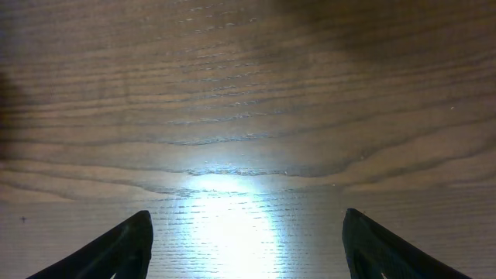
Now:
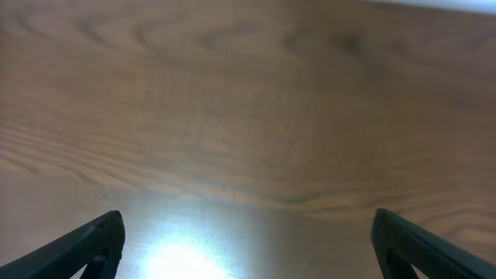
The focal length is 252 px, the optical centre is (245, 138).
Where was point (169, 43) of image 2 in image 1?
out of view
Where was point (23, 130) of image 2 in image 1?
out of view
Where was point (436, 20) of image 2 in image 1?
out of view
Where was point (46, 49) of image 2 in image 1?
out of view
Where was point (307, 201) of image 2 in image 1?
[353, 165]
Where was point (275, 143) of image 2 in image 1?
[270, 66]
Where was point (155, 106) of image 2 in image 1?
[28, 51]
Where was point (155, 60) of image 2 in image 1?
out of view
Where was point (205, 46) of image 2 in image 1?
out of view
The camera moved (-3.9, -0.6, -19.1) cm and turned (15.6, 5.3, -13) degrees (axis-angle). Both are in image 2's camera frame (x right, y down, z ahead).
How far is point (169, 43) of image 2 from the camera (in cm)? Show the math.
Match in image 1: out of view, so can't triangulate
Depth by eye ~ 40.1 cm
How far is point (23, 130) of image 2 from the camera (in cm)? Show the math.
Match in image 1: out of view, so can't triangulate
Depth by eye ~ 40.2 cm
